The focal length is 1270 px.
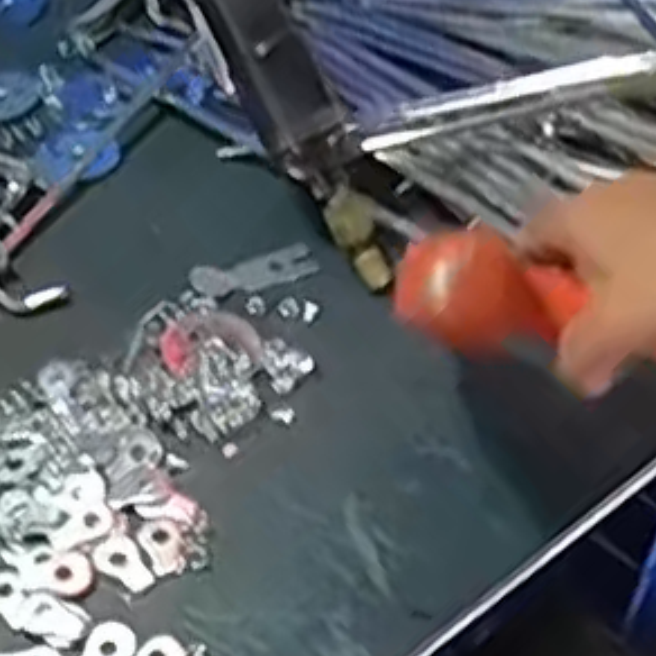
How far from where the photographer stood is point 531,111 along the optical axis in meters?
0.649

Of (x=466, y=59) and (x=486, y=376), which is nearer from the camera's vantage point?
(x=486, y=376)

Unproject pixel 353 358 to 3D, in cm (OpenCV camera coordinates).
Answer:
(1.2, 1.4, 59.2)

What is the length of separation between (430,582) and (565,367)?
113mm

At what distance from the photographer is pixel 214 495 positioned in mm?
538

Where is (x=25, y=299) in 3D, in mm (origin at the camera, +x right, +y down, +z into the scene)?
(-150, -14, 623)

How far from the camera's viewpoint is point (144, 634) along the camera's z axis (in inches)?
19.38

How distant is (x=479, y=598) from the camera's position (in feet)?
1.695

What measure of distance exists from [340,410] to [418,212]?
0.152 m

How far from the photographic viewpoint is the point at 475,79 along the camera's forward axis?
674 mm

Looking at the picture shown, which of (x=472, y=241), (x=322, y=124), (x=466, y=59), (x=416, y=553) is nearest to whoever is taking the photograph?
(x=472, y=241)

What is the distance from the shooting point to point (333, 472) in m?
0.552

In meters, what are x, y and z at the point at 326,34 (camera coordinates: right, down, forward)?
(-0.001, -0.167, 0.731)

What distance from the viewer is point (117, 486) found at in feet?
1.770

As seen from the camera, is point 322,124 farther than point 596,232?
Yes

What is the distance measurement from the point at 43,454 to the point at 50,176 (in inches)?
7.79

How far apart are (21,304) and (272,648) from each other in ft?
0.755

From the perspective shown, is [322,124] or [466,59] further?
[466,59]

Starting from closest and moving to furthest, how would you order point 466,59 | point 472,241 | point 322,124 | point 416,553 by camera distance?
point 472,241, point 416,553, point 322,124, point 466,59

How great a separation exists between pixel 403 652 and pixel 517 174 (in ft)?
0.838

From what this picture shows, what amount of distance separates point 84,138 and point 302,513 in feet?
0.939

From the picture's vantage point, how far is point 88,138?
71.4 centimetres

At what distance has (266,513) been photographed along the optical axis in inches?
21.01
